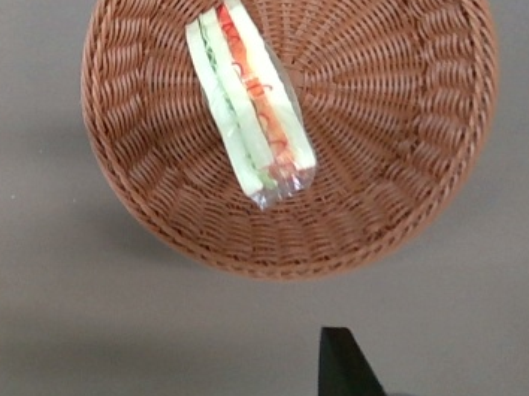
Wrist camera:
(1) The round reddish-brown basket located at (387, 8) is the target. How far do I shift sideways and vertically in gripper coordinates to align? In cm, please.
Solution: 15.7 centimetres right, then 11.2 centimetres up.
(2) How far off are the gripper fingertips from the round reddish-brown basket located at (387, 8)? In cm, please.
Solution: 34.9 centimetres.
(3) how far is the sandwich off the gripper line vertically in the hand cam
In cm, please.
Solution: 4.8 centimetres up.
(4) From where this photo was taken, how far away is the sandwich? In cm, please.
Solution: 37.5 centimetres.
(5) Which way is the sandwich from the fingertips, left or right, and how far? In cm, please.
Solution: 4.9 centimetres right.
